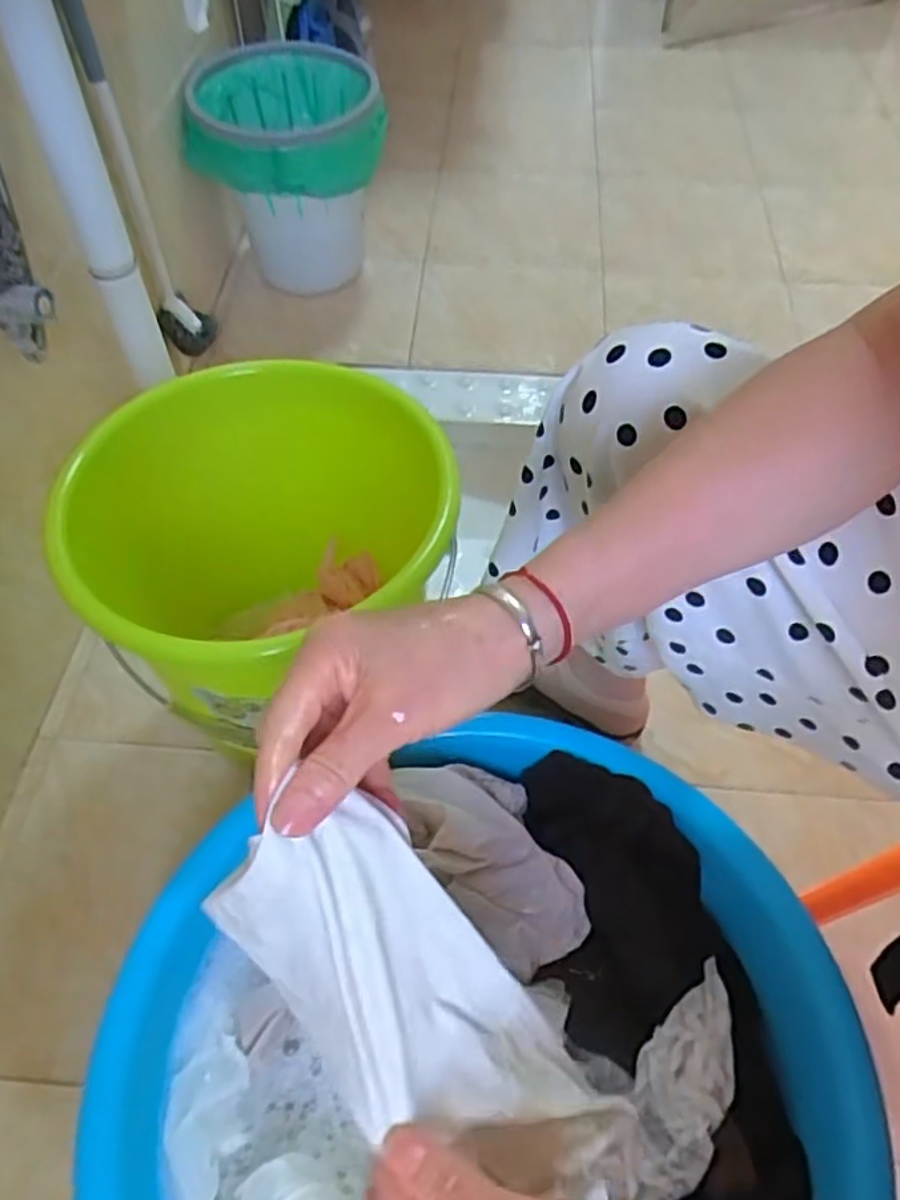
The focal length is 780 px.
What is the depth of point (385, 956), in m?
0.311
